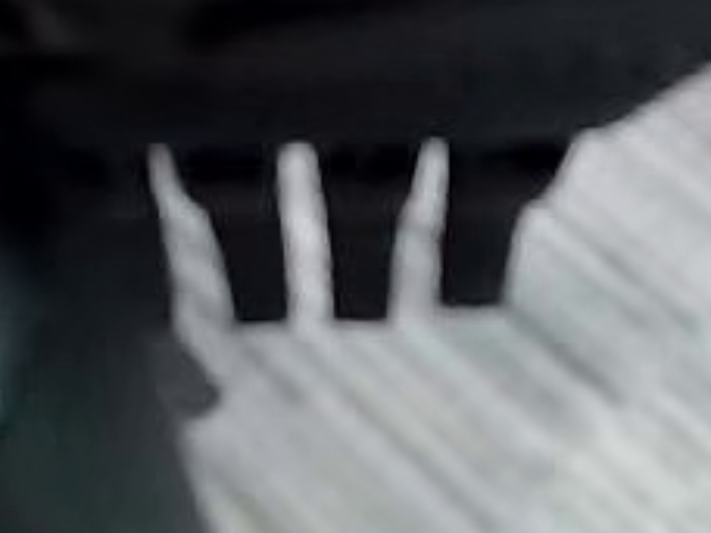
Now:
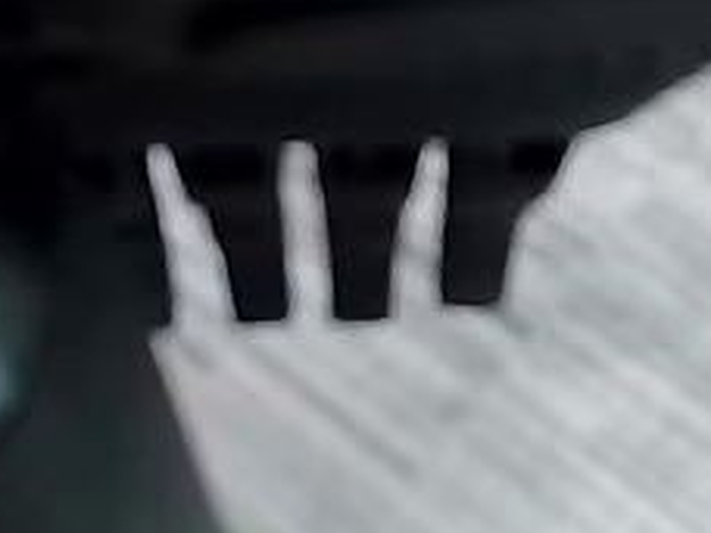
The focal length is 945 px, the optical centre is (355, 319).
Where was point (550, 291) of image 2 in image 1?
[649, 362]
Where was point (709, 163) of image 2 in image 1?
out of view
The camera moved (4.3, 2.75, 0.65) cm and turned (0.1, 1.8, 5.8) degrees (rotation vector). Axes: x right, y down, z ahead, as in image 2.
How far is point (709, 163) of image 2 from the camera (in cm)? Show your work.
Same point in image 1: out of view, so can't triangulate
Estimated depth ≈ 61.1 cm
